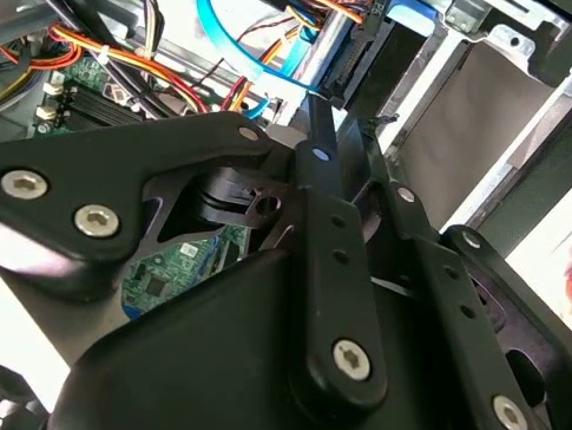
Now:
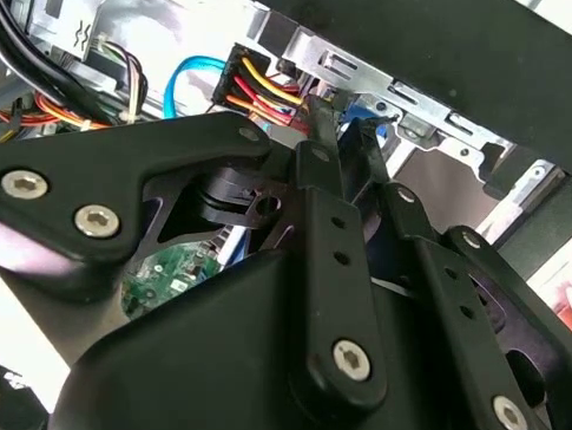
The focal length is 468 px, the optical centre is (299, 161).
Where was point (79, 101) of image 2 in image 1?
[96, 29]
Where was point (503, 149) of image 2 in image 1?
[558, 30]
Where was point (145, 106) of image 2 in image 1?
[157, 56]
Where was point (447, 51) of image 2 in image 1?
out of view
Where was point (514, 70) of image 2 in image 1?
out of view
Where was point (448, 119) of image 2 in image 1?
out of view
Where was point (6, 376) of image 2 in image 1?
hidden
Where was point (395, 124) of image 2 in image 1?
[443, 11]
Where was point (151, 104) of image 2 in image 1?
[163, 54]
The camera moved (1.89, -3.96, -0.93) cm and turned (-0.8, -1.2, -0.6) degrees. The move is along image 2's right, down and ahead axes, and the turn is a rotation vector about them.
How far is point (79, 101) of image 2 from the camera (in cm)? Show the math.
Match in image 1: (96, 29)
Lens distortion: small
Corrected for the turn = (96, 29) rotated by (0.8, 1.2, 0.6) degrees = (108, 21)
Parallax in y = 21 − 101 = -80 px
Pixels from centre = 21 − 161 = -140 px
Depth = (focal length × move down − pixels from centre × move ahead) ÷ parallax = (468 × (-3.96) − (-140) × (-0.93)) ÷ (-80) = (-1853.28 − 130.2) ÷ (-80) = -1983.48 ÷ (-80) = 24.8 cm
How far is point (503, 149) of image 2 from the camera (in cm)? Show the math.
Match in image 1: (558, 30)
Lens distortion: small
Corrected for the turn = (558, 30) rotated by (0.8, 1.2, 0.6) degrees = (573, 24)
Parallax in y = 24 − 149 = -125 px
Pixels from centre = 24 − 161 = -137 px
Depth = (focal length × move down − pixels from centre × move ahead) ÷ parallax = (468 × (-3.96) − (-137) × (-0.93)) ÷ (-125) = (-1853.28 − 127.41) ÷ (-125) = -1980.69 ÷ (-125) = 15.8 cm
